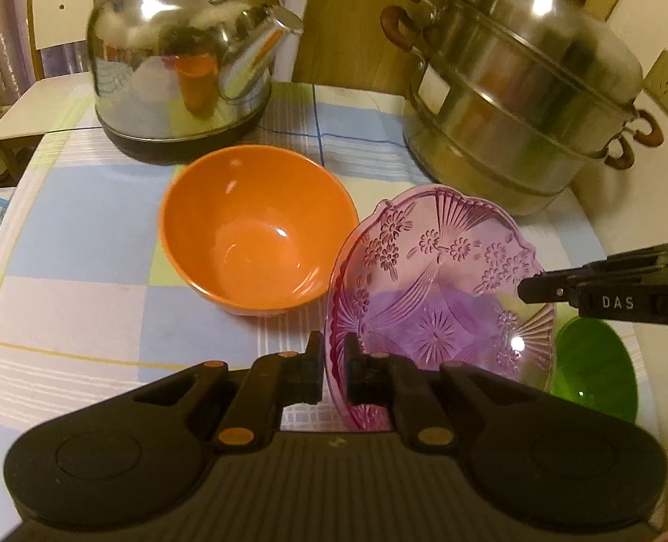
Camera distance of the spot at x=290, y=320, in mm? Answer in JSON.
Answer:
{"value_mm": 282}
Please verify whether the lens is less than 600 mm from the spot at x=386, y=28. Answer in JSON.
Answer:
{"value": true}
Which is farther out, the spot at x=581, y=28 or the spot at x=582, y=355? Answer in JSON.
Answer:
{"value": "spot at x=582, y=355"}
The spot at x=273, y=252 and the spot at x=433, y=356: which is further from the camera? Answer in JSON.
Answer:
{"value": "spot at x=273, y=252"}
